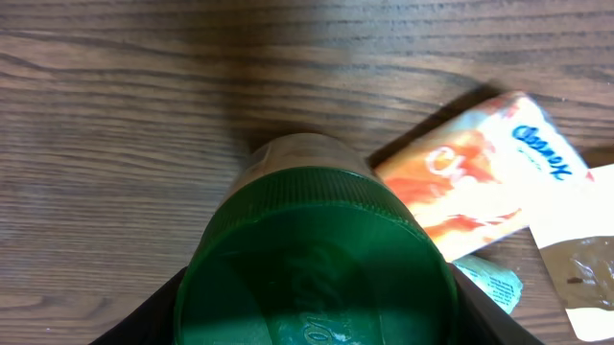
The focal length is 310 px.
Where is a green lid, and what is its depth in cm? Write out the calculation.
Position in the image: (318, 268)
Endpoints: (194, 255), (440, 255)
Apparent span = 440 - 194 = 246 px
Physical span: about 5.8 cm
Distance from the camera = focal length * physical span / apparent span = 310 * 5.8 / 246 = 7.3 cm
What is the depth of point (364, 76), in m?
0.140
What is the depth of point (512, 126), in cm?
12.8
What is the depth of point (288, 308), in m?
0.076
